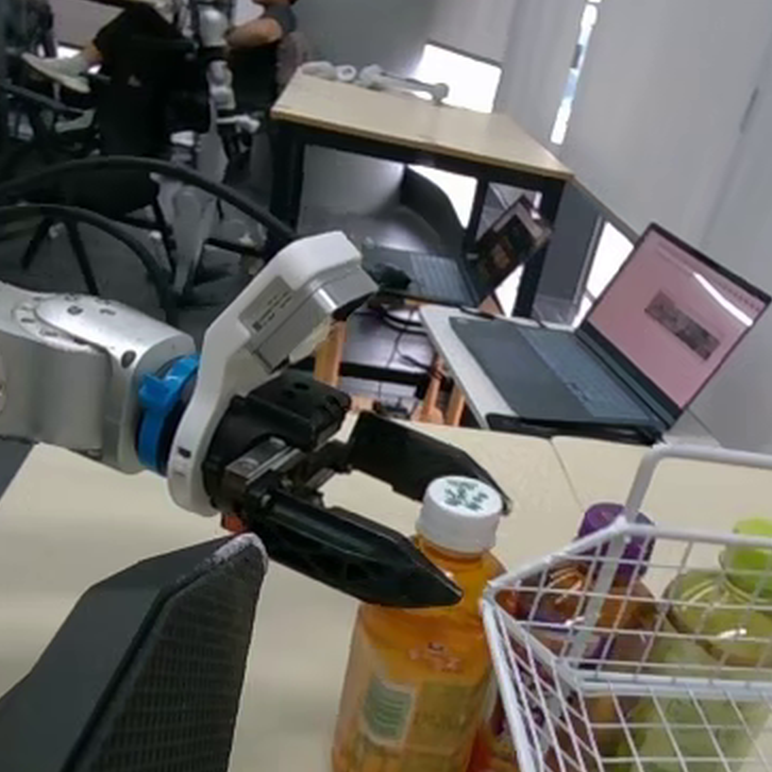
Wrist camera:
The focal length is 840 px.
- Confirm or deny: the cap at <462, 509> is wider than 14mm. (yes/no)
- yes
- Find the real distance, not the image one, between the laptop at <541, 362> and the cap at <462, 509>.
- 974mm
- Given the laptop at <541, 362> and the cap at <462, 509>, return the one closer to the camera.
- the cap
